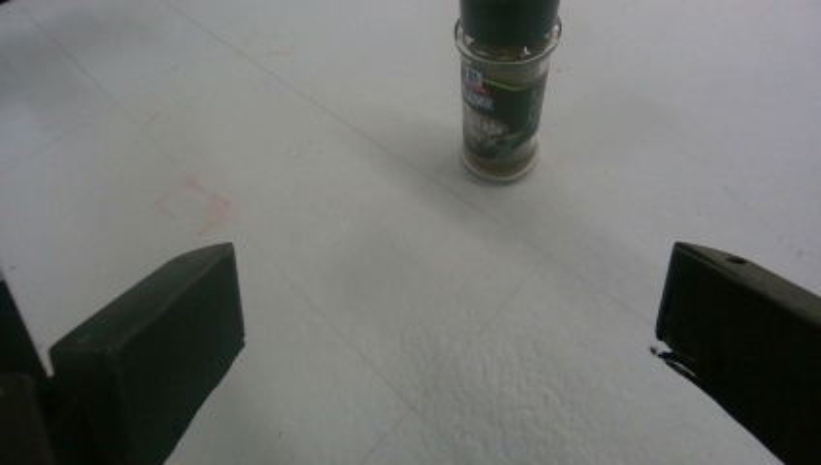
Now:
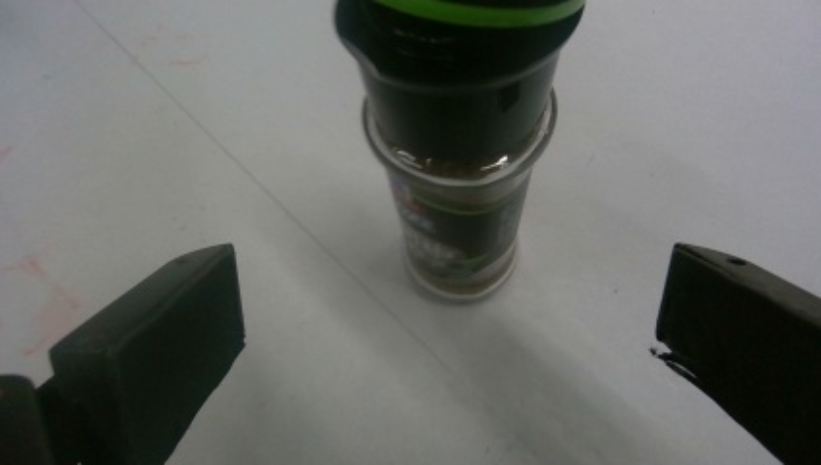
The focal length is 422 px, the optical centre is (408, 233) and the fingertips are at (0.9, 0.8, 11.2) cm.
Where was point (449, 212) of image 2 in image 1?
[504, 88]
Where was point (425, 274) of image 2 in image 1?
[478, 160]
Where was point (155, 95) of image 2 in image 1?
[261, 75]
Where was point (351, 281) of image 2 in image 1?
[424, 178]
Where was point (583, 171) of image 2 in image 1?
[580, 105]
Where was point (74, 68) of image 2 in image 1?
[195, 61]
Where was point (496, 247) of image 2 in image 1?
[528, 125]
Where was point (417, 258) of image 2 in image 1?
[475, 145]
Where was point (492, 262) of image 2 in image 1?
[525, 142]
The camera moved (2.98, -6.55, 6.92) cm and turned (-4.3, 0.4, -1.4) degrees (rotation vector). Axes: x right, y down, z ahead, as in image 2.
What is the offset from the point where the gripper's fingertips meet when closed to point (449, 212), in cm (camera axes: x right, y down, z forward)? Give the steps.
In image 1: (504, 88)
Lens distortion: small
With the camera's turn undone = (504, 88) rotated by (4.3, -0.4, 1.4) degrees = (508, 54)
Parallax in y = 54 - 212 = -158 px
Pixels from centre = 54 - 233 = -179 px
Depth = (focal length * move down - pixels from centre * move ahead) / parallax = (422 * (-6.55) - (-179) * 6.92) / (-158) = (-2764.1 - (-1238.68)) / (-158) = -1525.42 / (-158) = 9.7 cm
Right of the camera = (x - centre x) * depth / focal length = (449 - 408) * 9.7 / 422 = 0.9 cm
Down from the camera = (y - centre y) * depth / focal length = (212 - 233) * 9.7 / 422 = -0.5 cm
Offset = (right, down, depth) - fingertips = (0.9, -0.5, 9.7) - (0.9, 0.8, 11.2) = (0.0, -1.3, -1.5) cm
Between the fingers? maybe
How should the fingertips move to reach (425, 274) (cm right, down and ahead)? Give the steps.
In image 1: (478, 160)
Lens distortion: small
With the camera's turn undone = (478, 160) rotated by (4.3, -0.4, 1.4) degrees = (478, 129)
Parallax in y = 129 - 274 = -145 px
Pixels from centre = 129 - 233 = -104 px
Depth = (focal length * move down - pixels from centre * move ahead) / parallax = (422 * (-6.55) - (-104) * 6.92) / (-145) = (-2764.1 - (-719.68)) / (-145) = -2044.42 / (-145) = 14.1 cm
Right of the camera = (x - centre x) * depth / focal length = (425 - 408) * 14.1 / 422 = 0.6 cm
Down from the camera = (y - centre y) * depth / focal length = (274 - 233) * 14.1 / 422 = 1.4 cm
Offset = (right, down, depth) - fingertips = (0.6, 1.4, 14.1) - (0.9, 0.8, 11.2) = (-0.3, 0.6, 2.9) cm
Between the fingers? no
